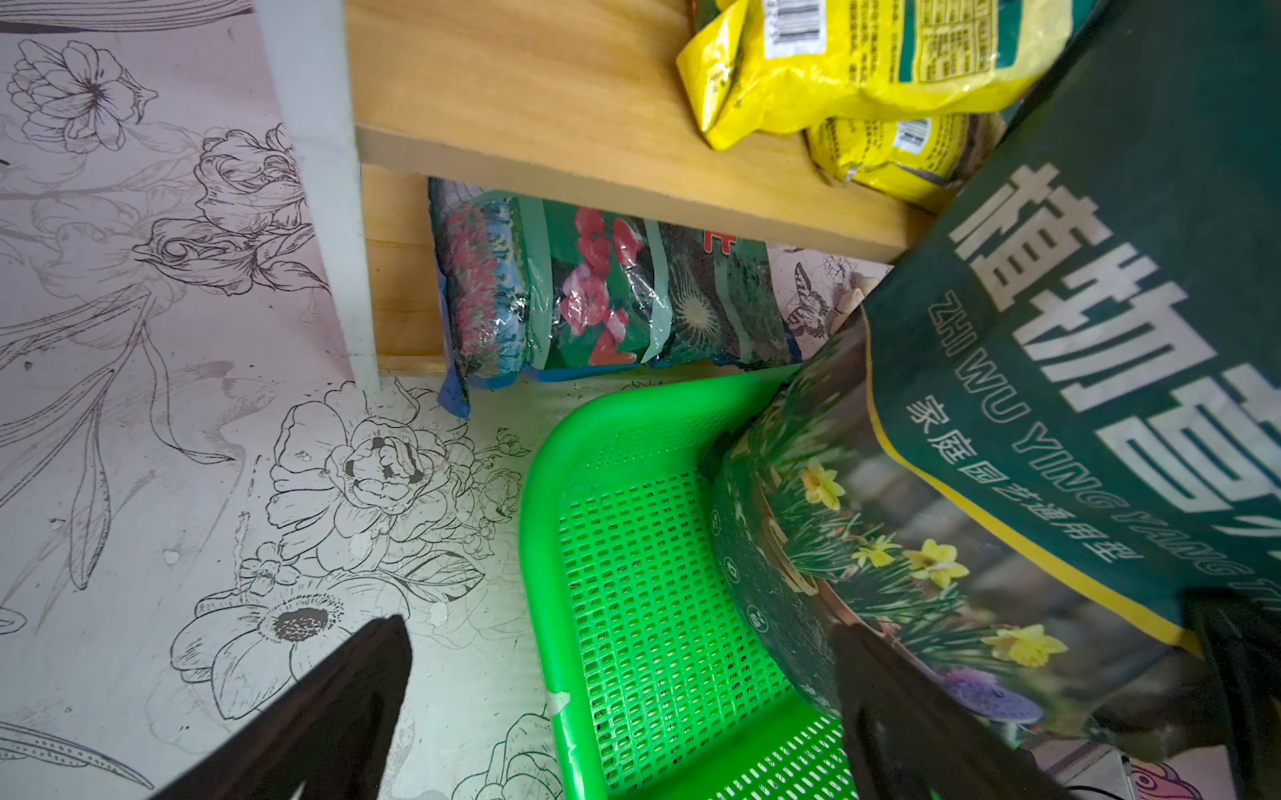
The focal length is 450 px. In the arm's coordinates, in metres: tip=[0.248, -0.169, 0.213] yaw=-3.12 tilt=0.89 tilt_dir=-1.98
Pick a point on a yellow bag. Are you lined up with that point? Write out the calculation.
Yellow bag: pixel (784, 65)
Going straight down, the gripper lands at: (464, 583)
Gap right in the picture: about 0.037 m
Gap up in the picture: about 0.141 m
Picture right, in the arm's axes = (cos(yaw), sin(yaw)) = (cos(-3.12), sin(-3.12)) = (-1.000, -0.022)
Picture up, in the arm's axes = (-sin(yaw), cos(yaw)) = (0.022, -1.000)
Move = gap right * picture right + gap up * picture up = 0.037 * (-1.000, -0.022) + 0.141 * (0.022, -1.000) = (-0.034, -0.142) m
Goal = tip + move = (0.248, -0.169) + (-0.034, -0.142) = (0.214, -0.311) m
Distance to move = sqrt((-0.034)^2 + (-0.142)^2) = 0.146 m
Lined up (within 0.02 m)? 0.146 >= 0.02, so no
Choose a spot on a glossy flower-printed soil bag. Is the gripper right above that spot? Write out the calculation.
Glossy flower-printed soil bag: pixel (1011, 465)
Going straight down, the gripper lands at: (464, 583)
Gap right in the picture: about 0.131 m
Gap up in the picture: about 0.042 m
Picture right, in the arm's axes = (cos(yaw), sin(yaw)) = (cos(-3.12), sin(-3.12)) = (-1.000, -0.022)
Picture up, in the arm's axes = (-sin(yaw), cos(yaw)) = (0.022, -1.000)
Move = gap right * picture right + gap up * picture up = 0.131 * (-1.000, -0.022) + 0.042 * (0.022, -1.000) = (-0.130, -0.045) m
Goal = tip + move = (0.248, -0.169) + (-0.130, -0.045) = (0.118, -0.214) m
Distance to move = sqrt((-0.130)^2 + (-0.045)^2) = 0.138 m
Lined up (within 0.02 m)? 0.138 >= 0.02, so no
